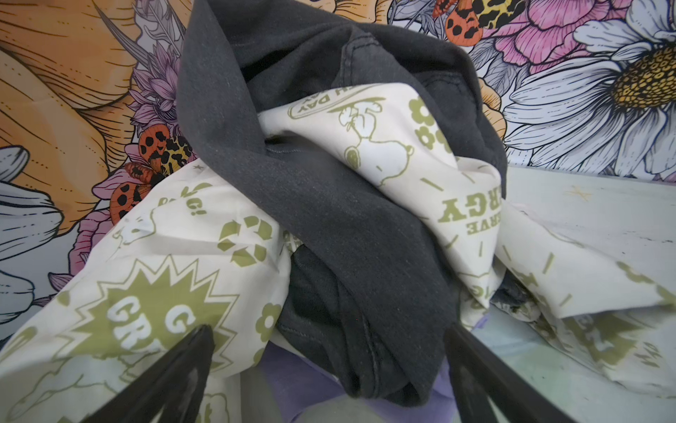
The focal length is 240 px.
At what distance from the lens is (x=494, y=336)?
190 millimetres

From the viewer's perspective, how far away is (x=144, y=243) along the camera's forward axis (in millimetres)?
113

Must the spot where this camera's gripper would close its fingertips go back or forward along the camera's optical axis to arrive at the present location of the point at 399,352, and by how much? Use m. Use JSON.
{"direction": "forward", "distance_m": 0.024}

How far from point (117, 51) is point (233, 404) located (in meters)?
0.338

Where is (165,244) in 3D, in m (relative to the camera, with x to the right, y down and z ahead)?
(-0.079, 0.018, 0.115)

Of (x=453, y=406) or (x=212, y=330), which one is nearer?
(x=212, y=330)

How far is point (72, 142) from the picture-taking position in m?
0.230

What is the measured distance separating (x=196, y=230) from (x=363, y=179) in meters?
0.092

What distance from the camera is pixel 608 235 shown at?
0.906 feet

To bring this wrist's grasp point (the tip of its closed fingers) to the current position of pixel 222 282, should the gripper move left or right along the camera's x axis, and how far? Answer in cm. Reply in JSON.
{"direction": "left", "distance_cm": 4.8}

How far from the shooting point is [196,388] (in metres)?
0.084

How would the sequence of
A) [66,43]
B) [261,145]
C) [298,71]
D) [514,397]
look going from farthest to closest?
[66,43]
[298,71]
[261,145]
[514,397]

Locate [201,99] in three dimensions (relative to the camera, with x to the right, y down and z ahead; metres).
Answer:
(-0.074, -0.056, 0.136)

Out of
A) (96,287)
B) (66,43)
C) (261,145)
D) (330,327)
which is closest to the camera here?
(96,287)

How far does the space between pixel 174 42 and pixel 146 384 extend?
396mm

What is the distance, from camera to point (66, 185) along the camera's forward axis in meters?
0.229

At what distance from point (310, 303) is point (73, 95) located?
0.290 metres

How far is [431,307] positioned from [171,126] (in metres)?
0.382

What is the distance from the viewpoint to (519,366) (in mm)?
176

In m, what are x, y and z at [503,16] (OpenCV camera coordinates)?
(0.231, -0.232, 0.314)

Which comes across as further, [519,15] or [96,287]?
[519,15]

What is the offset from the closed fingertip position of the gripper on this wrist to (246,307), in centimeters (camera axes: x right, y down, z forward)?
(-4.0, -0.4, 2.2)

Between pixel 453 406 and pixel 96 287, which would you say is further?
pixel 453 406

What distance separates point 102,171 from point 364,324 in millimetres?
311

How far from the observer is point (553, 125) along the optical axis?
0.373 m

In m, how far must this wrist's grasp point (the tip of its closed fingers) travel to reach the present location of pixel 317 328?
0.033

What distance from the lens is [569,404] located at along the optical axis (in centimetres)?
16.1
